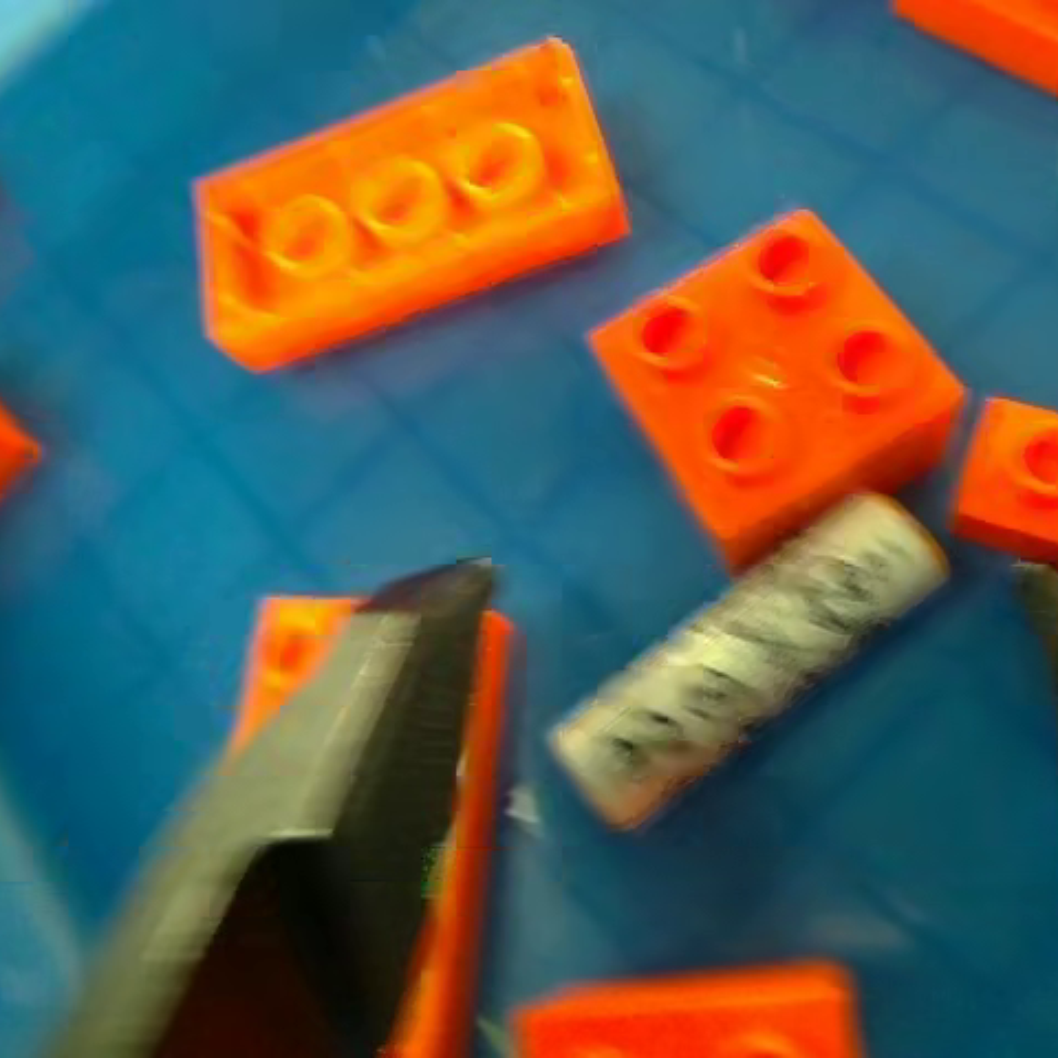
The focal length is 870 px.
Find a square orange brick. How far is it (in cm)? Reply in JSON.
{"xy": [776, 380], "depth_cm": 10.4}
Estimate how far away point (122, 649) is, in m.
0.131
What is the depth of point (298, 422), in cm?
13.7
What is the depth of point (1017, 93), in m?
0.130
